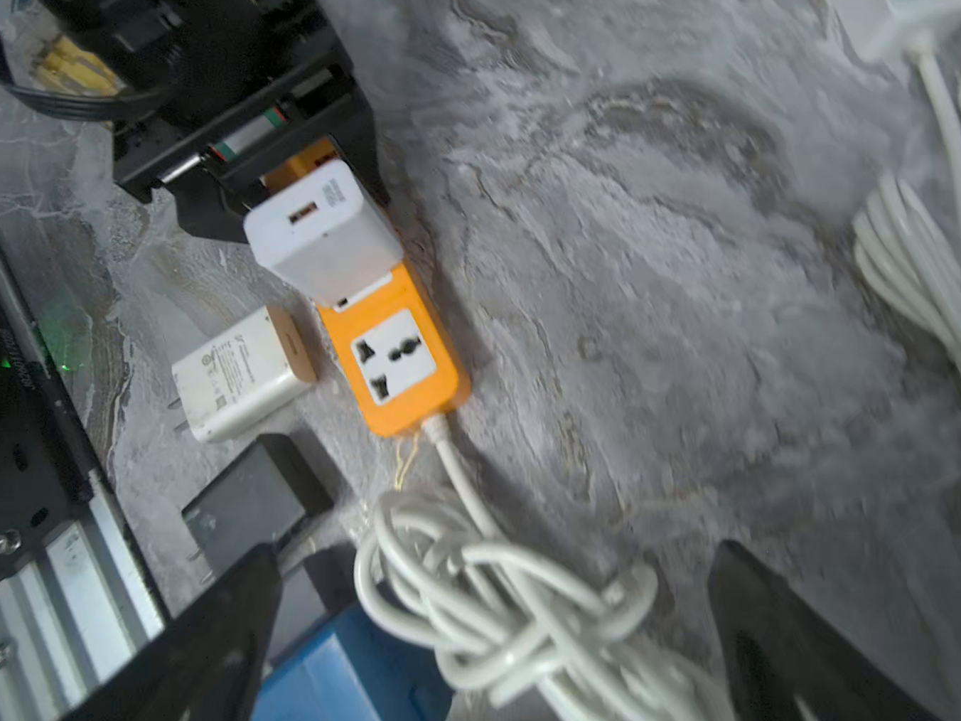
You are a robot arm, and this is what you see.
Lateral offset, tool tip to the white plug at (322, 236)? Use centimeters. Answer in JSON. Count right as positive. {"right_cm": -7.4}
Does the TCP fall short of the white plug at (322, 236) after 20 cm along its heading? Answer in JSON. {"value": false}
